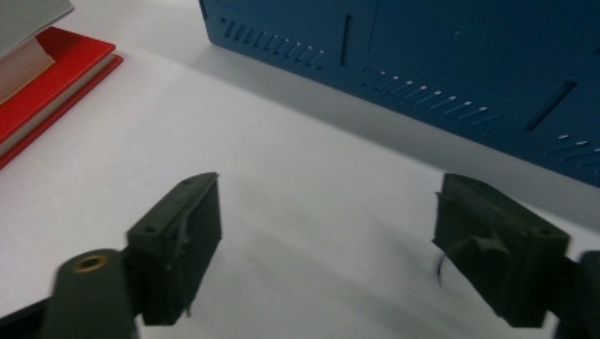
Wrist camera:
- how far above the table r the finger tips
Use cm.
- 1.6 cm
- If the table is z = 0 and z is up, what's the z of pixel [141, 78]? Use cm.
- 0.0 cm
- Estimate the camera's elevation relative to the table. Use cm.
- 11.5 cm
